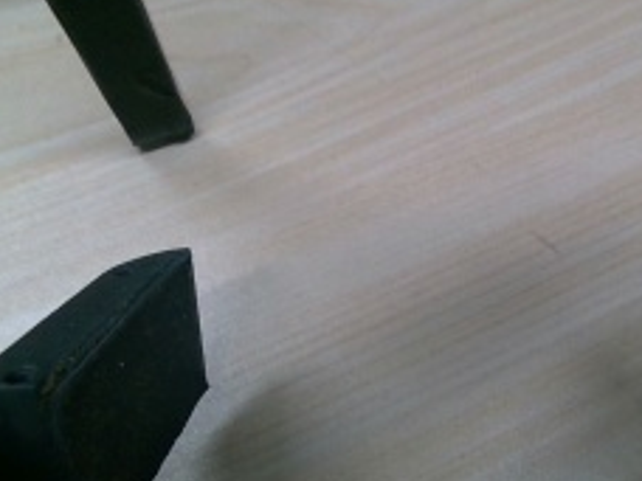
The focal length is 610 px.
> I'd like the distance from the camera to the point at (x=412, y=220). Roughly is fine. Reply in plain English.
Measured from the camera, the point at (x=412, y=220) is 6 in away.
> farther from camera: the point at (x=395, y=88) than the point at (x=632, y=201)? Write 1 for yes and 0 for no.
1
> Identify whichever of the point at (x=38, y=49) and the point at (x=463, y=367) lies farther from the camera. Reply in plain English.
Comparing how far the point at (x=38, y=49) and the point at (x=463, y=367) are from the camera, the farther is the point at (x=38, y=49).
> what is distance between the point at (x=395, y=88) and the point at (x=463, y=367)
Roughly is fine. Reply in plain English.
The segment joining the point at (x=395, y=88) and the point at (x=463, y=367) has a length of 3 in.
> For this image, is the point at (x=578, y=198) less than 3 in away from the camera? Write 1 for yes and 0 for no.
0
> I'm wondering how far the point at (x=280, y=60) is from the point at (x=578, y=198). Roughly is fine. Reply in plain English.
The real-world distance between the point at (x=578, y=198) and the point at (x=280, y=60) is approximately 4 in.
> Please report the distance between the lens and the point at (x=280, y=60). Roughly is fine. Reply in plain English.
In this image, the depth of the point at (x=280, y=60) is roughly 7 in.
